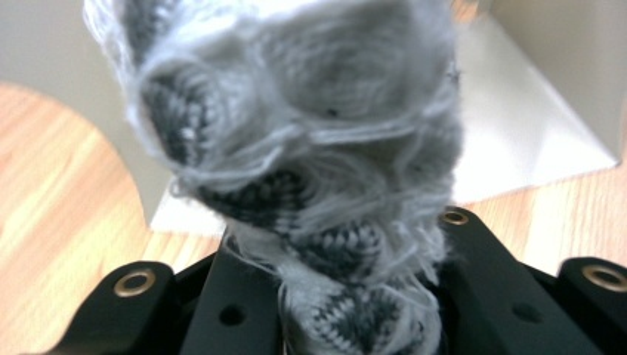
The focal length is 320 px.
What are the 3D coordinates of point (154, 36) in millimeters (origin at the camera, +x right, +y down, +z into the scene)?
(-24, -22, 48)

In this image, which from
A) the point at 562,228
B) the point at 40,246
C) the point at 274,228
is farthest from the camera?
the point at 40,246

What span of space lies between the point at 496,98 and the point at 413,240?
16.8cm

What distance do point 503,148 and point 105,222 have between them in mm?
240

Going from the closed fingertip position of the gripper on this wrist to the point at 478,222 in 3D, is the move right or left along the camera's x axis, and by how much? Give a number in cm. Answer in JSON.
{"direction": "right", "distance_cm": 3.1}

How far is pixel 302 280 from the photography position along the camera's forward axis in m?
0.061

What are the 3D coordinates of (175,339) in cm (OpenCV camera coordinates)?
(-2.8, 3.3, 6.4)

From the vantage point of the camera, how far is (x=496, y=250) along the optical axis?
0.228 ft

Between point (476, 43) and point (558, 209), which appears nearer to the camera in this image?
point (558, 209)

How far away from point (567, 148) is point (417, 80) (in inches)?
6.48

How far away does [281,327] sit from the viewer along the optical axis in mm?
56

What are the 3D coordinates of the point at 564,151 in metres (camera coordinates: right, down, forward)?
(0.130, -0.014, 0.166)

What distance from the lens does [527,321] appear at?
5.2cm

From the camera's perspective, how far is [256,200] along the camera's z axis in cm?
5.4

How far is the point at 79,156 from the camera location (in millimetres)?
239

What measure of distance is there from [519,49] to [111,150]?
0.956 ft

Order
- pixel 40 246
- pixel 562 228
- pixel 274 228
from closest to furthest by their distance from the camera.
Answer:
pixel 274 228 < pixel 562 228 < pixel 40 246

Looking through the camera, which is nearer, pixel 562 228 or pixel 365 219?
pixel 365 219

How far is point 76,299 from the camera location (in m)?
0.177

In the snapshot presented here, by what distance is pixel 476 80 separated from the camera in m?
0.200

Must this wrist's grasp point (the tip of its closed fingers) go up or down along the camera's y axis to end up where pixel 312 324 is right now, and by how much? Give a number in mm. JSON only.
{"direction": "down", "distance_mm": 25}

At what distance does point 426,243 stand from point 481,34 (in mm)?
214

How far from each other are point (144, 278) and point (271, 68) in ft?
0.166

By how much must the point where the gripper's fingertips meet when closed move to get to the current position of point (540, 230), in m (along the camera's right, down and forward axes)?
(0.096, 0.022, 0.037)

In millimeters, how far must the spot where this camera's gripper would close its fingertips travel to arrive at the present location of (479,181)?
94

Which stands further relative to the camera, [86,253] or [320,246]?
[86,253]

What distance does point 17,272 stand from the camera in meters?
0.194
